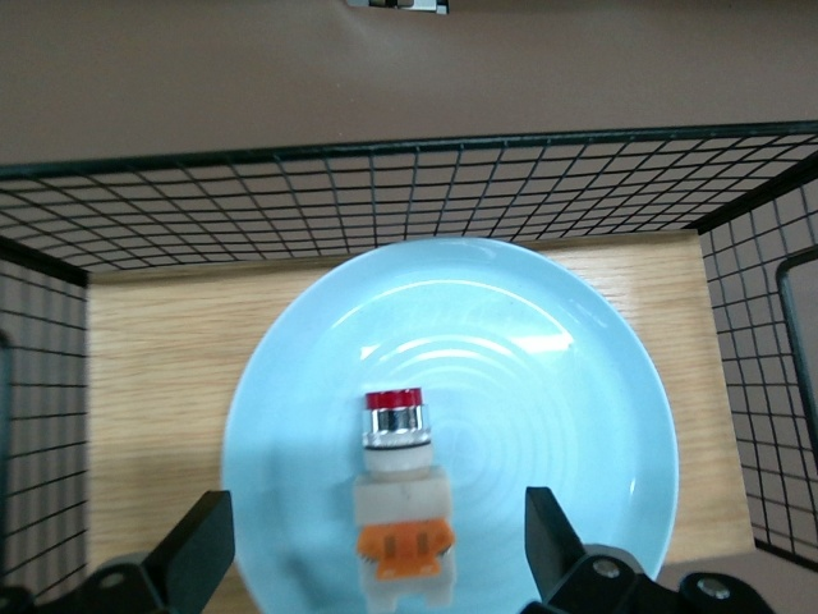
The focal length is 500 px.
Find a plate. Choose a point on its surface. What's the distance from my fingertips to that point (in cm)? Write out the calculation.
Where the fingertips would meet: at (381, 499), depth ~ 16.4 cm
Plate: at (543, 393), depth ~ 23.8 cm
Forward = object depth - fingertip depth = 23.8 - 16.4 = 7.4 cm
Right of the fingertips ~ 7.3 cm
Down from the fingertips ~ -2.3 cm
Straight-line distance = sqrt(forward**2 + right**2 + down**2) = sqrt(7.4**2 + 7.3**2 + (-2.3)**2) = 10.6 cm
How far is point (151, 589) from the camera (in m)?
0.10
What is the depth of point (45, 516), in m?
0.22
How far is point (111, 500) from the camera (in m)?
0.23
